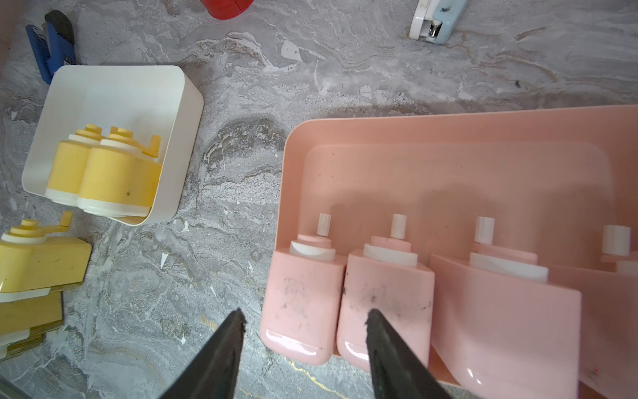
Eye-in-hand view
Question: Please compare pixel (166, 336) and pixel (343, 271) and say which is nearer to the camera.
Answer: pixel (343, 271)

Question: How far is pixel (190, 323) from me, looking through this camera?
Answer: about 10.3 in

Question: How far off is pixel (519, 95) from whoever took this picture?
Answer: about 7.9 in

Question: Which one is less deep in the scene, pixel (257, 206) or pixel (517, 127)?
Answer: pixel (517, 127)

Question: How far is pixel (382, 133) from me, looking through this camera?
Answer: about 8.2 in

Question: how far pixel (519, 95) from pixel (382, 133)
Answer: about 4.9 in

